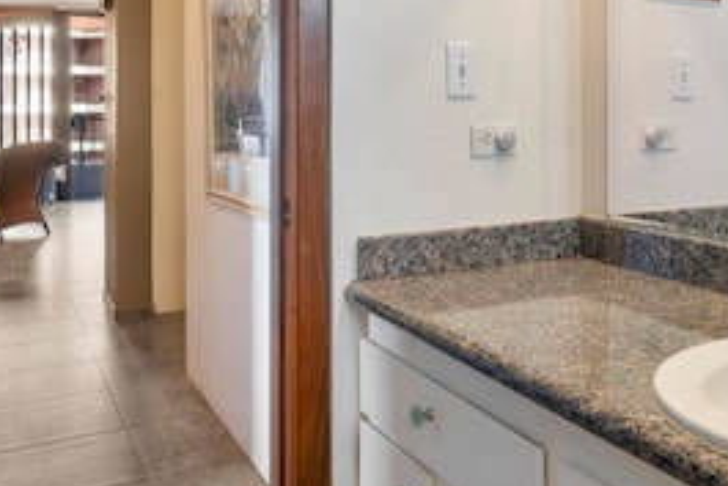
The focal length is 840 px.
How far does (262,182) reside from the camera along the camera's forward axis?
276cm

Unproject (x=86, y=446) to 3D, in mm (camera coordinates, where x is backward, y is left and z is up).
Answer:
(-3303, 914, -674)

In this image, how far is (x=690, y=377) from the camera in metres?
1.04

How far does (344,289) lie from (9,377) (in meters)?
2.82

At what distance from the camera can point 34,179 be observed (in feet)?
26.7

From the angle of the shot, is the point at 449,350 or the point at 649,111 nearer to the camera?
the point at 449,350

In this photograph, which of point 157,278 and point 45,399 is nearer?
point 45,399

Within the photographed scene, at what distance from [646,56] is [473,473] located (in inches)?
38.5

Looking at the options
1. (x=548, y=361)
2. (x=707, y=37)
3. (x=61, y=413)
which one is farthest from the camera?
(x=61, y=413)

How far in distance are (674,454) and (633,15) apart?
119 cm

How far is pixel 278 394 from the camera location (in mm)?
1839

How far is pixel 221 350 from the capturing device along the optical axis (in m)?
3.39

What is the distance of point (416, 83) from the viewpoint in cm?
176

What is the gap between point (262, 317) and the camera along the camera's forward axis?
112 inches

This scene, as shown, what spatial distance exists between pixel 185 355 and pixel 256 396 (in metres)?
1.35

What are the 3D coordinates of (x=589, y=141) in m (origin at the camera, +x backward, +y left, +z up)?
(-1.91, -0.53, 0.24)

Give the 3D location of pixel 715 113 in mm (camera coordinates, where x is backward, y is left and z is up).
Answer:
(-1666, -747, 269)

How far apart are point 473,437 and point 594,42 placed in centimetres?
98

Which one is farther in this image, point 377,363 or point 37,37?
point 37,37

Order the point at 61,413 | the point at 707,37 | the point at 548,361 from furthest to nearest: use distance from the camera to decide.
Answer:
the point at 61,413 → the point at 707,37 → the point at 548,361

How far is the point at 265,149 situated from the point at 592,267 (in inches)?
51.5

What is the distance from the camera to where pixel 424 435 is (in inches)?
59.6

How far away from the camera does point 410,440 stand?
61.8 inches
